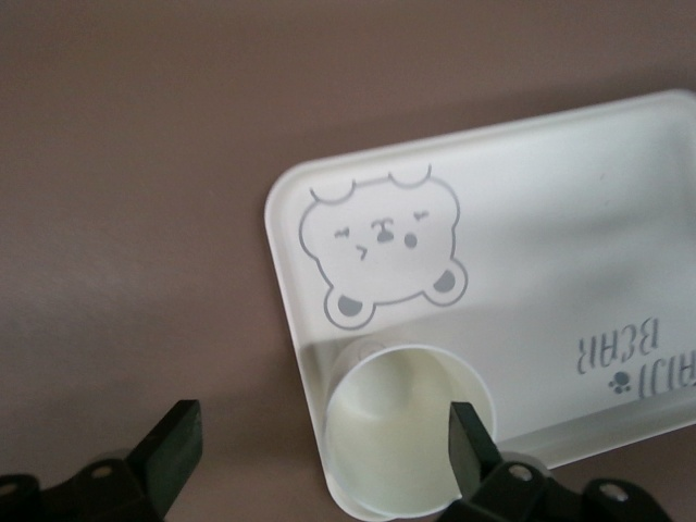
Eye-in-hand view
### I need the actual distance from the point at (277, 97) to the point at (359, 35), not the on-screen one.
approx 66 mm

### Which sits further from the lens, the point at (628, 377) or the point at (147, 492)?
Farther: the point at (628, 377)

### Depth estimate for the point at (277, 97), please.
Its depth is about 258 mm.

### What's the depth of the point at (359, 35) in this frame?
Around 264 mm.

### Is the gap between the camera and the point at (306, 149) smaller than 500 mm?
Yes.

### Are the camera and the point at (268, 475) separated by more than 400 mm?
No.

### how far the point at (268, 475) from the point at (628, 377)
Straight line: 247 mm.

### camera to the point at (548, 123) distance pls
That's 277 mm.

